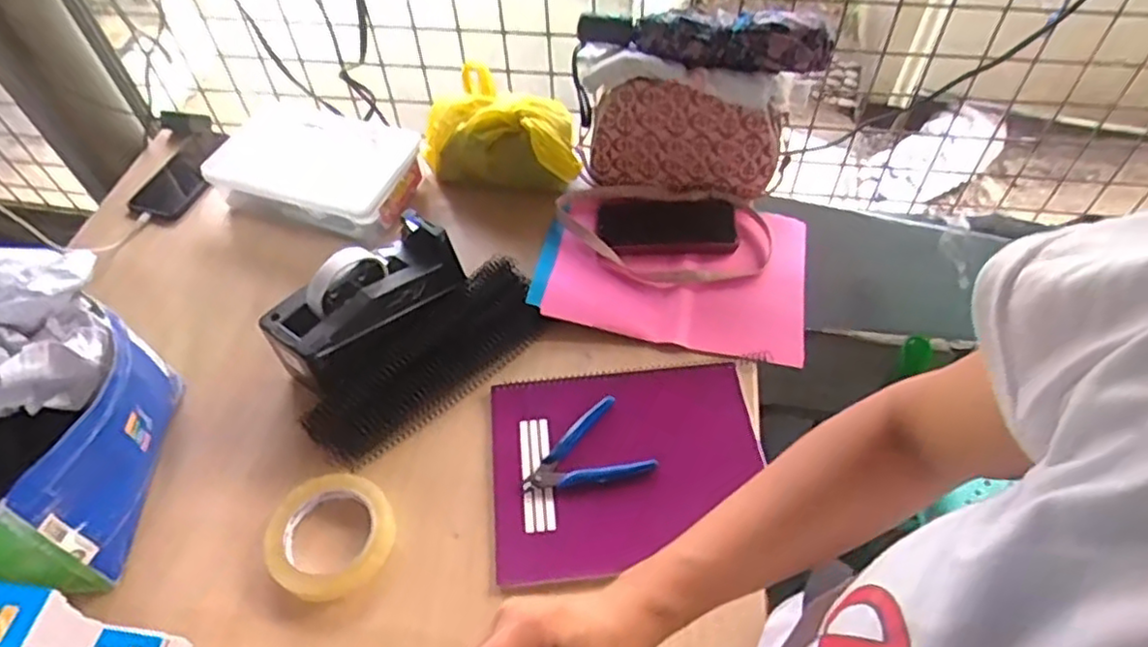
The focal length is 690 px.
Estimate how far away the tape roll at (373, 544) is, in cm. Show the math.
Endpoints: (263, 537), (396, 537)
True size ≈ 11.4 cm
Apparent size = 396 − 263 = 133 px
Depth = focal length × true size / apparent size = 690 × 11.4 / 133 = 59.1 cm
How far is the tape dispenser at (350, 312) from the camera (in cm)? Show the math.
Endpoints: (281, 362), (445, 230)
True size ≈ 21.2 cm
Apparent size = √((445 − 281)² + (362 − 230)²) = 211 px
Depth = focal length × true size / apparent size = 690 × 21.2 / 211 = 69.3 cm
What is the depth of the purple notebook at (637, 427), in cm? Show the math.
Endpoints: (492, 463), (764, 463)
True size ≈ 24.8 cm
Apparent size = 764 − 492 = 272 px
Depth = focal length × true size / apparent size = 690 × 24.8 / 272 = 62.9 cm
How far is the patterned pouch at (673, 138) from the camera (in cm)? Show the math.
Endpoints: (593, 128), (780, 145)
True size ≈ 21.5 cm
Apparent size = √((780 − 593)² + (145 − 128)²) = 188 px
Depth = focal length × true size / apparent size = 690 × 21.5 / 188 = 78.9 cm
